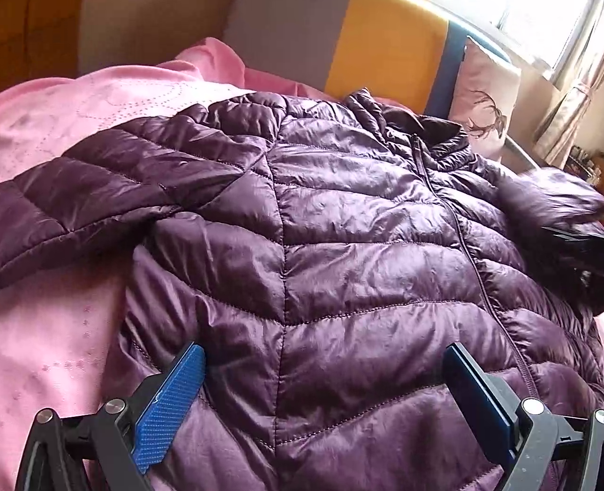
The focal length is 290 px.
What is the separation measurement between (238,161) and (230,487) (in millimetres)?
187

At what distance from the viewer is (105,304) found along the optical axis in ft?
0.413

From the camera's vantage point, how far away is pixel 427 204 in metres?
0.234

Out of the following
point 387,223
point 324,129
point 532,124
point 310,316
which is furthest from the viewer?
point 532,124

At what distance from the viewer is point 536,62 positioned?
100.2 cm

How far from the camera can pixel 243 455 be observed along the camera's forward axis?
86mm

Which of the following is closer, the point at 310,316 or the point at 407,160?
the point at 310,316

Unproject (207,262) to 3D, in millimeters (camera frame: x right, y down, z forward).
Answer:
(-46, 8, 137)

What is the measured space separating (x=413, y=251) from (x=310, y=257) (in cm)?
7.1

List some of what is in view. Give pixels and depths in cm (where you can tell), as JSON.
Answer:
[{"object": "pink bedcover", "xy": [18, 351]}, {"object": "purple quilted jacket", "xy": [325, 257], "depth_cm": 15.7}, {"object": "deer-print pillow", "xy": [486, 101], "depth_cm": 81.2}]

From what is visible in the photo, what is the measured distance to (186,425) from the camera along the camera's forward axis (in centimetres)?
9.1

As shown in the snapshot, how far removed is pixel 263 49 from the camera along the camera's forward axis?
78.9cm

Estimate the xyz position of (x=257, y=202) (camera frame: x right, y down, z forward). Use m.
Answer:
(-0.027, -0.026, 0.174)

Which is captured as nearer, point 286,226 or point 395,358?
point 395,358

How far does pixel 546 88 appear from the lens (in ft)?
3.480

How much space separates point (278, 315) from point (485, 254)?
0.183m

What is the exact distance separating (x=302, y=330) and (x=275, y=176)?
0.374 ft

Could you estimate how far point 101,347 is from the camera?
11.1 cm
